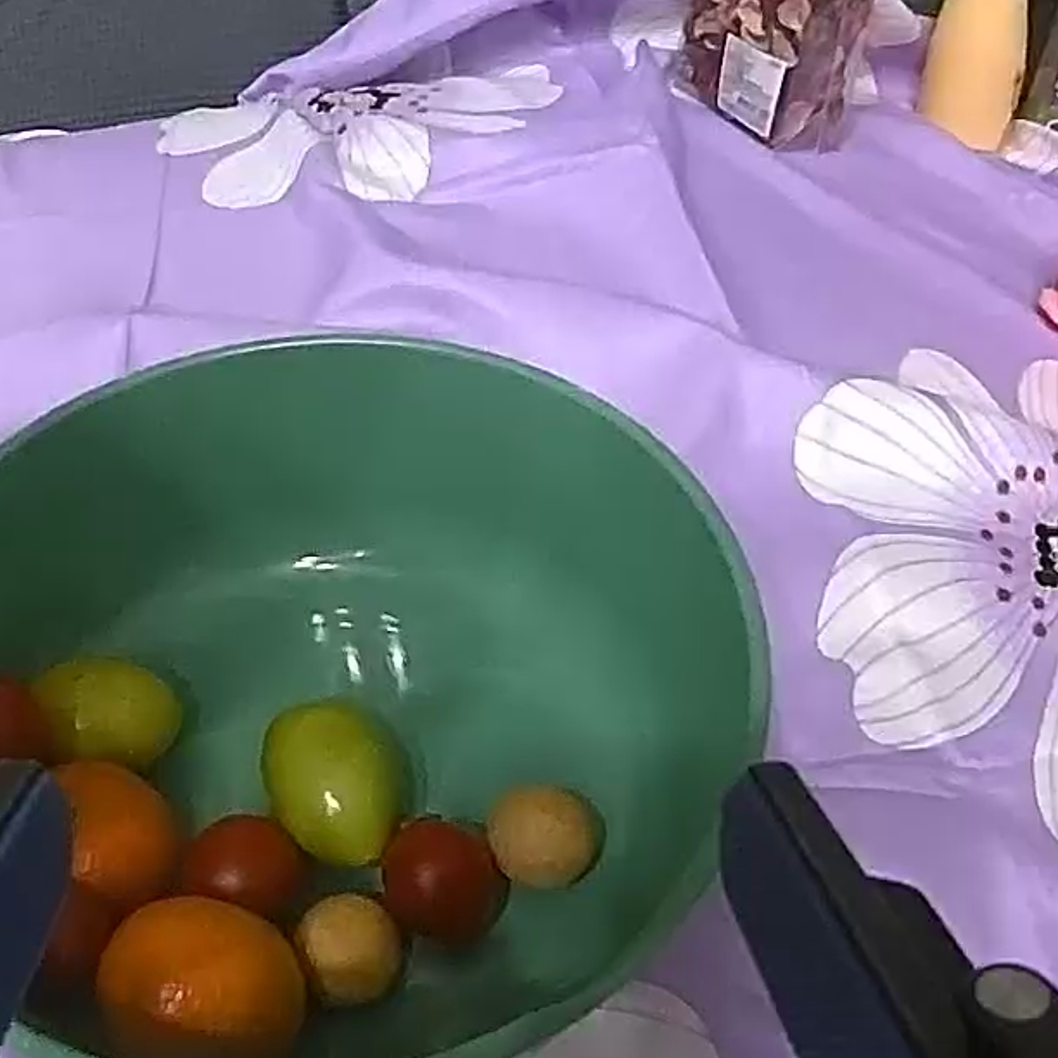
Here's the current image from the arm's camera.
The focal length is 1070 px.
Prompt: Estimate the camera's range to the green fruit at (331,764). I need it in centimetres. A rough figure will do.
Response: 25

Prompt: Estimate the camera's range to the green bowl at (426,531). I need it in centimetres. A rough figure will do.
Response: 31

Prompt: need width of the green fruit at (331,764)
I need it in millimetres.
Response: 34

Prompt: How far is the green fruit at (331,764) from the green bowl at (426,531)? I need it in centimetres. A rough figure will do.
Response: 8

